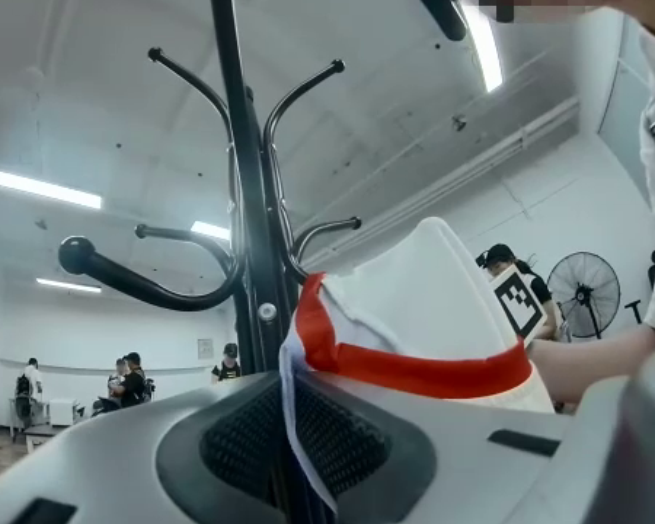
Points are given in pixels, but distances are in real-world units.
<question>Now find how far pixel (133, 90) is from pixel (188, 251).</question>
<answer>Approx. 9.4ft.</answer>
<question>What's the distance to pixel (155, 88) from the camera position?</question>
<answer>Approx. 4.7ft.</answer>
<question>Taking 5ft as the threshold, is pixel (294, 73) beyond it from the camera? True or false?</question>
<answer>True.</answer>
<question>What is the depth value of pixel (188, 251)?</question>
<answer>Approx. 12.0ft.</answer>
